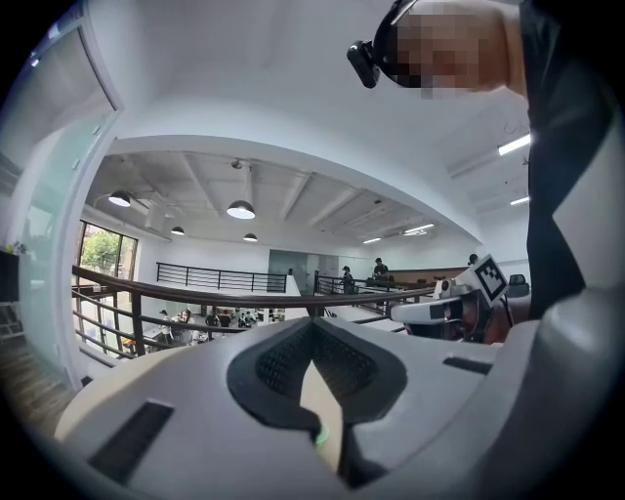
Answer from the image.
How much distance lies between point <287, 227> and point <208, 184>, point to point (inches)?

155.3 inches

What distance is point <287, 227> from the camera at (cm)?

699.0 centimetres

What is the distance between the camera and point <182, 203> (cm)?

408.6 centimetres

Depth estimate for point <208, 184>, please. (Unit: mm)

3662 millimetres

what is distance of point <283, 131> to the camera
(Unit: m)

1.095 metres

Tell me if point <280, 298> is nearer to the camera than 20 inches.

no

